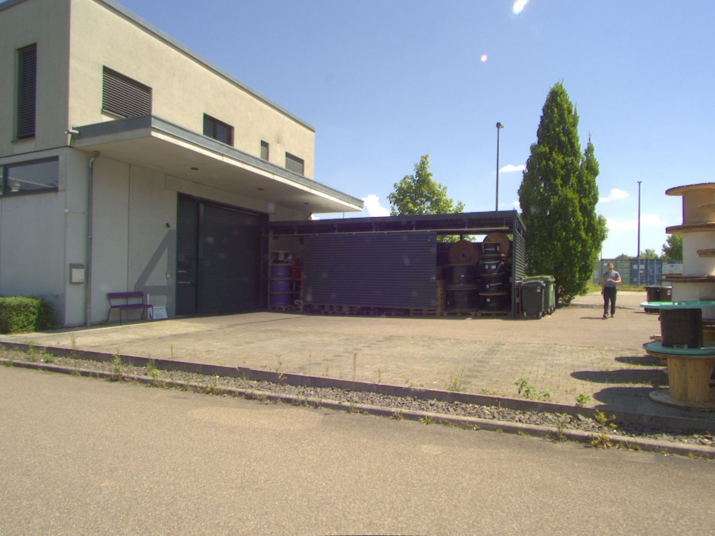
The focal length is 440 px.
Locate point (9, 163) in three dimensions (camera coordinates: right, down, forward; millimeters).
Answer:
(-10324, -2992, 13369)

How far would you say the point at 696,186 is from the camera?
5.85m

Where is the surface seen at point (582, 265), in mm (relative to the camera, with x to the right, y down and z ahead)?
(9312, -97, 17942)

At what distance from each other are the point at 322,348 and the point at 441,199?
16.7 meters

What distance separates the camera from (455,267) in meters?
16.0

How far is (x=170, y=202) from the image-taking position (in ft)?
49.4

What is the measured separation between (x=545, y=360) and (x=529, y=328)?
478 cm

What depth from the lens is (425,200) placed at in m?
25.7

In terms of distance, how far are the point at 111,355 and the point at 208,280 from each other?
9.50m

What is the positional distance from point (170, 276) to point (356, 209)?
9.31 meters

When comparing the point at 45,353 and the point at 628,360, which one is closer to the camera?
the point at 628,360

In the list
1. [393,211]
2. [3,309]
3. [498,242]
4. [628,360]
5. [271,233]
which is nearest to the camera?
[628,360]

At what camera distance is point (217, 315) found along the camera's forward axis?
1628 cm

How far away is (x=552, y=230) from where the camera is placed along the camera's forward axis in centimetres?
1894

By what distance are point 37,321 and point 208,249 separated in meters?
6.56

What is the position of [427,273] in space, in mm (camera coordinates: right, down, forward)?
(2570, 198, 15964)

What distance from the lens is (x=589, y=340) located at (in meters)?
9.65

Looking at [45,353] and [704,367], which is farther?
[45,353]

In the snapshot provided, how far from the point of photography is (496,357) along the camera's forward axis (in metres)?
7.91

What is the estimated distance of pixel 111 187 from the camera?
43.2 feet

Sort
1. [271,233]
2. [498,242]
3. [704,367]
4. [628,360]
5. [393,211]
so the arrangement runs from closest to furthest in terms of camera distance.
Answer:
[704,367]
[628,360]
[498,242]
[271,233]
[393,211]

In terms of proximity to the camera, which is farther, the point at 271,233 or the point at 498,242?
the point at 271,233

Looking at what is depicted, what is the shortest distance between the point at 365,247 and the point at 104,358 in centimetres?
1067
